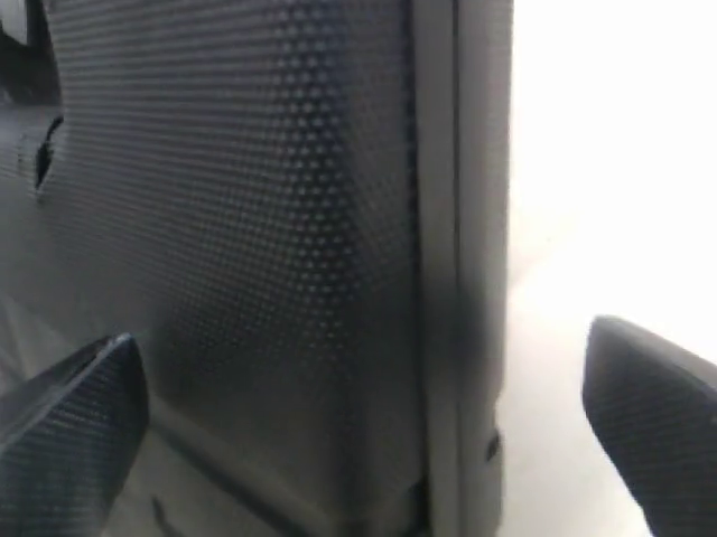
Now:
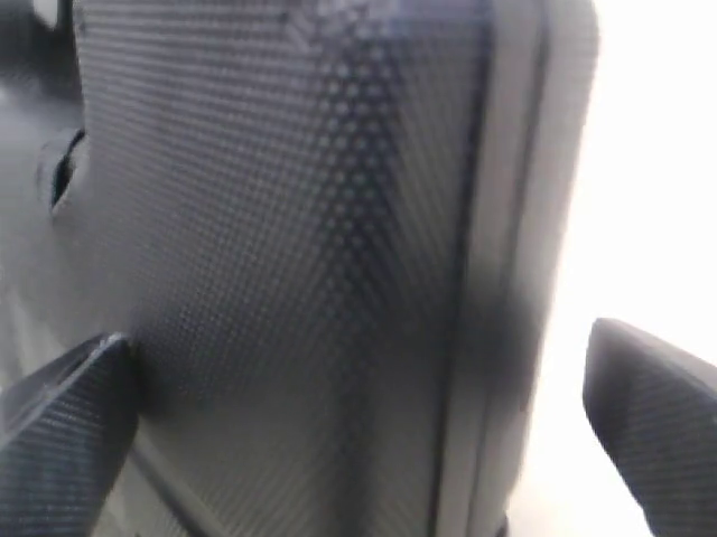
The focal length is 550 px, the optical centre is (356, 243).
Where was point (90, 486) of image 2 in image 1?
on the gripper
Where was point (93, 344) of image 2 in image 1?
on the gripper
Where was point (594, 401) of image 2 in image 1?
on the gripper
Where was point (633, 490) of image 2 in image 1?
on the gripper
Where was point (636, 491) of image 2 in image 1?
on the gripper
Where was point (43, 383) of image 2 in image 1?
on the gripper
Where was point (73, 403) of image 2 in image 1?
on the gripper
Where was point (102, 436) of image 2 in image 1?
on the gripper
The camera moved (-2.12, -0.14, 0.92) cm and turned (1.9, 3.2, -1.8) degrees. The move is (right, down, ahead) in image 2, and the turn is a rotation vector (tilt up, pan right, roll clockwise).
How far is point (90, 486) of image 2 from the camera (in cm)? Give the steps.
Match in image 1: it moves with the camera, so can't triangulate
Depth by eye ~ 10.1 cm
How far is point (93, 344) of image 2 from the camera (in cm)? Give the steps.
Match in image 1: it moves with the camera, so can't triangulate
Depth by eye ~ 10.7 cm
